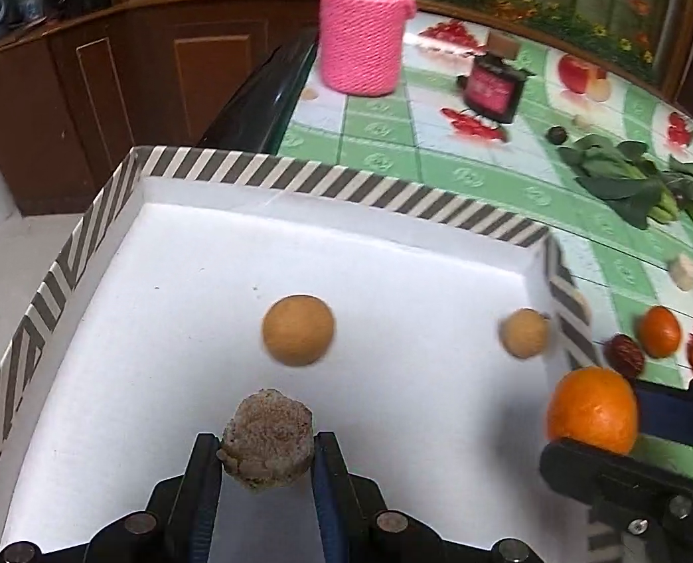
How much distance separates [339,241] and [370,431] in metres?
0.10

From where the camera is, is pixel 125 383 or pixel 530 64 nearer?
pixel 125 383

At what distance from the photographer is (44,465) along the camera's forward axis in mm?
106

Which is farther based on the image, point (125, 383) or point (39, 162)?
point (39, 162)

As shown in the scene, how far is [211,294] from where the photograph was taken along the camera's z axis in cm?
17.1

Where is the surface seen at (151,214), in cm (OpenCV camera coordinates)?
(-9.9, -3.7, 19.4)

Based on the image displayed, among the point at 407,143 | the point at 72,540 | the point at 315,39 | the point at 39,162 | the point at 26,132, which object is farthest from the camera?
the point at 39,162

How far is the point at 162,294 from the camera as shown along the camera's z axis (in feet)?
0.54

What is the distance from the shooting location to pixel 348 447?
0.14 meters

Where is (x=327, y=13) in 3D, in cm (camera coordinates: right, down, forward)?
(-0.4, -23.6, 30.5)

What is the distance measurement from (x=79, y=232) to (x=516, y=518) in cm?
20.8

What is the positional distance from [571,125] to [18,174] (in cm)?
160.7

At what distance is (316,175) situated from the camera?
193 millimetres

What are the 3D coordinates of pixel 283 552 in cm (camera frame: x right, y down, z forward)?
(-1.7, 8.8, 11.2)

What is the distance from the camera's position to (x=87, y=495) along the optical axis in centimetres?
10.5

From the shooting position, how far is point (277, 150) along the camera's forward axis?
0.27 meters

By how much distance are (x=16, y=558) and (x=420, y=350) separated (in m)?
0.16

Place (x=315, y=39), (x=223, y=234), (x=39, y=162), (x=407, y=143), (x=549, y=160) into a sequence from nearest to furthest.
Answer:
1. (x=223, y=234)
2. (x=407, y=143)
3. (x=549, y=160)
4. (x=315, y=39)
5. (x=39, y=162)

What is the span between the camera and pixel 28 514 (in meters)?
0.09

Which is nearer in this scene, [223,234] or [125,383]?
[125,383]

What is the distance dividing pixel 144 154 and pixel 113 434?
5.26 inches

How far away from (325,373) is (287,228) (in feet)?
0.27

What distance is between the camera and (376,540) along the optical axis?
7.0 centimetres
